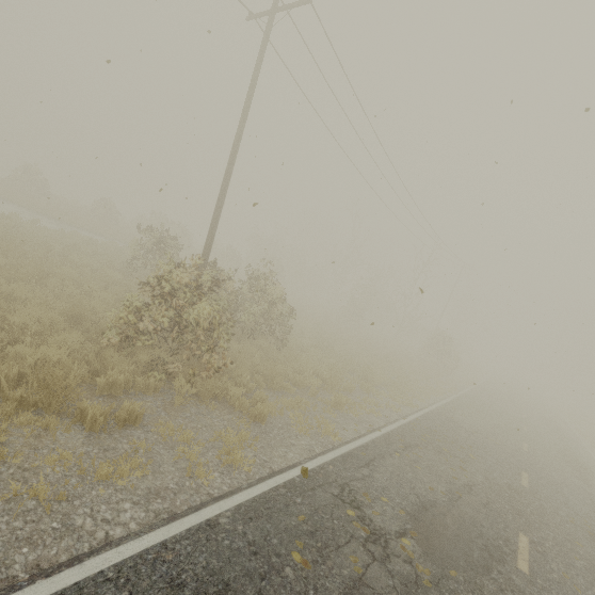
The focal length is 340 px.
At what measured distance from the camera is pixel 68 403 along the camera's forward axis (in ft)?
18.9

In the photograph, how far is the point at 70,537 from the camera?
3.67m

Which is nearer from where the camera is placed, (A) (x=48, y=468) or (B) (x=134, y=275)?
(A) (x=48, y=468)

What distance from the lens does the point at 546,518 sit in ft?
28.0

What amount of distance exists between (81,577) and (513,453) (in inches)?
569

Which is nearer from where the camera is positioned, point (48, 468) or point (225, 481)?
point (48, 468)

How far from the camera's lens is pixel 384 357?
67.8 feet

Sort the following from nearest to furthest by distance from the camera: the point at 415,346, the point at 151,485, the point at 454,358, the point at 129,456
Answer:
the point at 151,485
the point at 129,456
the point at 454,358
the point at 415,346

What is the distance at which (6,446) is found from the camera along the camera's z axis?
169 inches

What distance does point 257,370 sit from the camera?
10580 mm

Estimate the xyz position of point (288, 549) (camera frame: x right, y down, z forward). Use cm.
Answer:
(-12, 326, 446)

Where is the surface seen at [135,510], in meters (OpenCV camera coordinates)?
(-2.02, 2.67, 4.32)

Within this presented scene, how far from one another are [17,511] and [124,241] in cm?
2717

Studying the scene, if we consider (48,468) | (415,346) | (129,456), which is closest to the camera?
(48,468)

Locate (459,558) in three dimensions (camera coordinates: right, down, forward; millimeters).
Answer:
(2640, 4257, 5644)

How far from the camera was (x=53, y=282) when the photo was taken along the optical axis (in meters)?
10.3

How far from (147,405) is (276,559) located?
12.3 ft

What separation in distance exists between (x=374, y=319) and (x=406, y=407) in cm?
2609

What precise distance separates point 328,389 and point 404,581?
7.51 meters

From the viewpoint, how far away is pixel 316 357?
1453 centimetres

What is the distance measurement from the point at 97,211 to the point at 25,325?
88.0 feet
